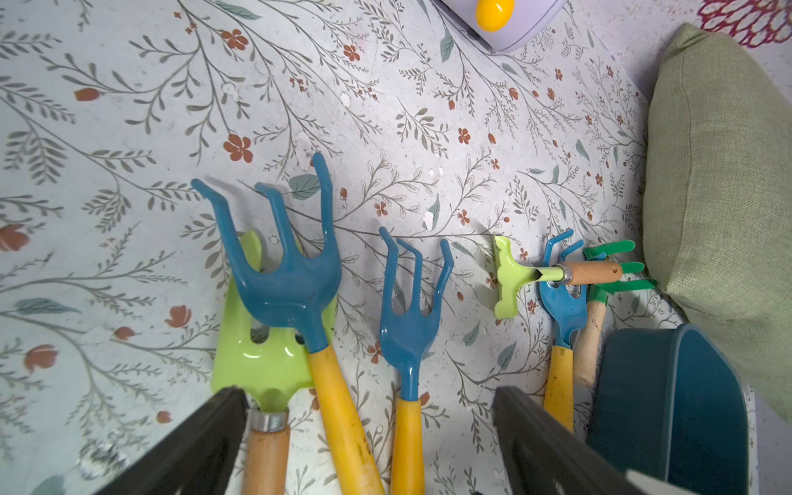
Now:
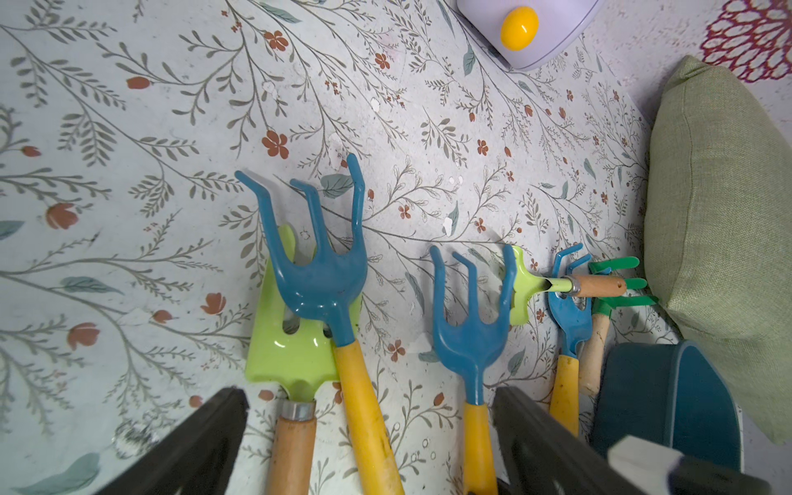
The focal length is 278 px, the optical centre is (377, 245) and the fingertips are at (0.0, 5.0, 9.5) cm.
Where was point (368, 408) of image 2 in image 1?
[343, 415]
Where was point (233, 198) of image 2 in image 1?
[195, 207]
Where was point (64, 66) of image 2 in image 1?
[7, 83]
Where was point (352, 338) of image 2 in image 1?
[325, 344]
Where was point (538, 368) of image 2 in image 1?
[531, 360]
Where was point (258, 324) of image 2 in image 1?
[223, 335]
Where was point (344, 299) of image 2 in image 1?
[315, 303]
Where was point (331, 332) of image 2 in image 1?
[303, 338]
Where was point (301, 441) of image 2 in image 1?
[273, 453]
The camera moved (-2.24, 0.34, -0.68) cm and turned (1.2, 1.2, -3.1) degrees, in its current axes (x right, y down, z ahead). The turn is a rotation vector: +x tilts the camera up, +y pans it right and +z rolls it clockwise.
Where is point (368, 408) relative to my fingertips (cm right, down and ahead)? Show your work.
In image 1: (343, 415)
Lens distortion: small
With the camera's turn undone = (343, 415) rotated by (-1.2, -1.2, 3.1) degrees = (327, 421)
Disparity in x = 327 - 368 = -41 px
Pixels from centre = 327 - 377 = -50 px
Depth = (focal length * move right - pixels from centre * move ahead) / disparity = (278 * (-2.24) - (-50) * (-0.68)) / (-41) = (-622.72 - 34) / (-41) = -656.72 / (-41) = 16.0 cm
Right of the camera ~ -0.5 cm
Down from the camera ~ 8.8 cm
Offset = (right, down, depth) - fingertips = (-0.5, 8.8, 16.0) - (0.0, 5.0, 9.5) = (-0.5, 3.8, 6.5) cm
Between the fingers? no
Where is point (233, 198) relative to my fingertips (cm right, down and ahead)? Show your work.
In image 1: (195, 207)
Lens distortion: small
With the camera's turn undone = (195, 207) rotated by (-1.2, -1.2, 3.1) degrees = (189, 202)
Disparity in x = 189 - 233 = -44 px
Pixels from centre = 189 - 377 = -188 px
Depth = (focal length * move right - pixels from centre * move ahead) / disparity = (278 * (-2.24) - (-188) * (-0.68)) / (-44) = (-622.72 - 127.84) / (-44) = -750.56 / (-44) = 17.1 cm
Right of the camera ~ -8.8 cm
Down from the camera ~ -2.7 cm
Offset = (right, down, depth) - fingertips = (-8.8, -2.7, 17.1) - (0.0, 5.0, 9.5) = (-8.8, -7.7, 7.6) cm
Between the fingers? no
